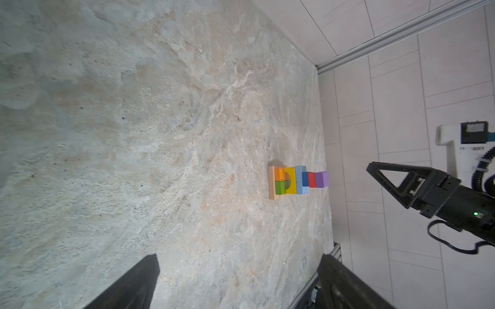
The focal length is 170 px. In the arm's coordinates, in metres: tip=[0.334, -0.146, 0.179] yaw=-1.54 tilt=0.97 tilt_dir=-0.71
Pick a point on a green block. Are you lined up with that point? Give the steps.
Green block: at (279, 183)
Going straight down, the gripper lands at: (138, 228)
Error right in the image ≈ 0.285 m
Error up in the image ≈ 0.065 m
Image right, in the arm's axes = (cos(yaw), sin(yaw)) = (cos(-1.54), sin(-1.54)) = (0.031, -1.000)
Image up, in the arm's axes = (-sin(yaw), cos(yaw)) = (1.000, 0.031)
Move = error right · image right + error up · image up = 0.285 · (0.031, -1.000) + 0.065 · (1.000, 0.031) = (0.074, -0.283) m
New position = tip + move = (0.334, -0.146) + (0.074, -0.283) = (0.408, -0.429) m
Length of the move = √(0.074² + (-0.283)²) = 0.293 m
Lined up (within 0.02 m)? 0.293 ≥ 0.02, so no
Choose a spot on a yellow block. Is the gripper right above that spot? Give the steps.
Yellow block: at (289, 170)
Going straight down, the gripper lands at: (138, 228)
Error right in the image ≈ 0.297 m
Error up in the image ≈ 0.095 m
Image right, in the arm's axes = (cos(yaw), sin(yaw)) = (cos(-1.54), sin(-1.54)) = (0.031, -1.000)
Image up, in the arm's axes = (-sin(yaw), cos(yaw)) = (1.000, 0.031)
Move = error right · image right + error up · image up = 0.297 · (0.031, -1.000) + 0.095 · (1.000, 0.031) = (0.104, -0.294) m
New position = tip + move = (0.334, -0.146) + (0.104, -0.294) = (0.438, -0.440) m
Length of the move = √(0.104² + (-0.294)²) = 0.312 m
Lined up (within 0.02 m)? 0.312 ≥ 0.02, so no
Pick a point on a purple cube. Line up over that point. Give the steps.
Purple cube: at (322, 175)
Going straight down, the gripper lands at: (138, 228)
Error right in the image ≈ 0.308 m
Error up in the image ≈ 0.078 m
Image right, in the arm's axes = (cos(yaw), sin(yaw)) = (cos(-1.54), sin(-1.54)) = (0.031, -1.000)
Image up, in the arm's axes = (-sin(yaw), cos(yaw)) = (1.000, 0.031)
Move = error right · image right + error up · image up = 0.308 · (0.031, -1.000) + 0.078 · (1.000, 0.031) = (0.088, -0.306) m
New position = tip + move = (0.334, -0.146) + (0.088, -0.306) = (0.422, -0.452) m
Length of the move = √(0.088² + (-0.306)²) = 0.318 m
Lined up to begin with (within 0.02 m)? 0.318 ≥ 0.02, so no
